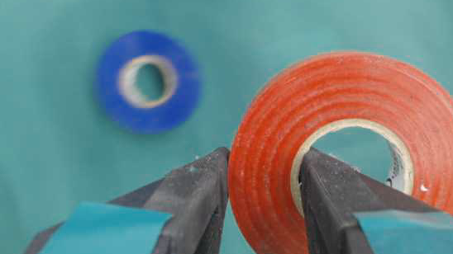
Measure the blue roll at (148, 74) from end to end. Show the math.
Real size ≈ 7.6 cm
Opposite edges: (148, 30), (148, 133)
Size in the image = 133 − 30 = 103 px
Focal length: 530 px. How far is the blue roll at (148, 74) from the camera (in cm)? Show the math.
Distance = focal length × real size / size in the image = 530 × 7.6 / 103 = 39.1 cm
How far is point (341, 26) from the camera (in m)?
0.404
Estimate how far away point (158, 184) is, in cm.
12.2
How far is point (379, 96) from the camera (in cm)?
14.2
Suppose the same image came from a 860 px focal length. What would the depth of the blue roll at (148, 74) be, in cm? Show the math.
Distance = focal length × real size / size in the image = 860 × 7.6 / 103 = 63.5 cm
